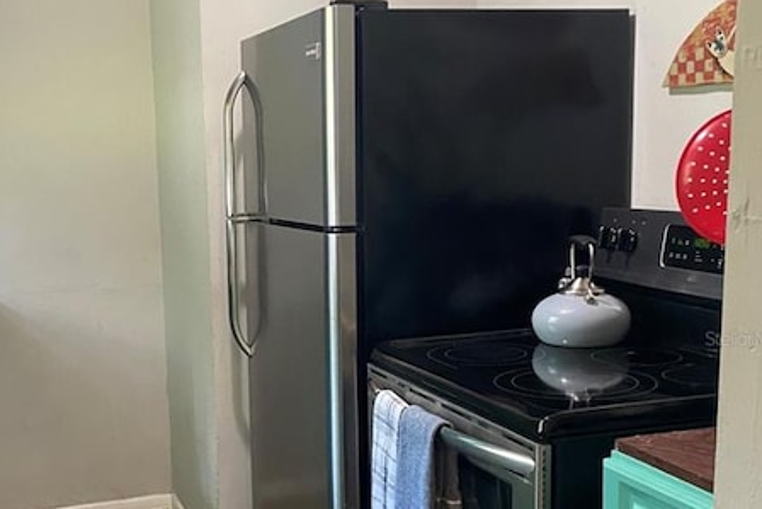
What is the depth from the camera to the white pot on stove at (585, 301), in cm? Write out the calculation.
Opposite edges: (580, 237), (580, 349)
True span parallel to the image plane: about 24.1 cm
Span in pixels = 349 - 237 = 112 px
Focal length: about 1100 px
Depth = focal length * true span / span in pixels = 1100 * 24.1 / 112 = 236.7 cm
